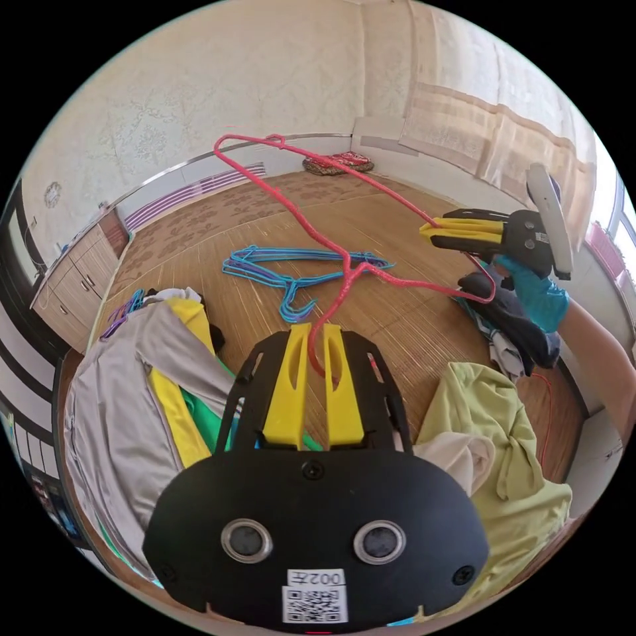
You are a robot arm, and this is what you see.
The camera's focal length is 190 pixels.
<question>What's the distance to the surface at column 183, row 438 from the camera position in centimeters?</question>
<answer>19.7 centimeters.</answer>
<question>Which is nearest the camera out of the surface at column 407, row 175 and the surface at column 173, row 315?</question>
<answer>The surface at column 173, row 315.</answer>
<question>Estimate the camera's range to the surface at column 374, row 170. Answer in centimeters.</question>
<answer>134.5 centimeters.</answer>
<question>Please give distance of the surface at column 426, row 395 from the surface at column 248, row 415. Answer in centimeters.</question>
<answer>32.8 centimeters.</answer>
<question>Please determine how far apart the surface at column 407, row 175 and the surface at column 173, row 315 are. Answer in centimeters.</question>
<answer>176.3 centimeters.</answer>
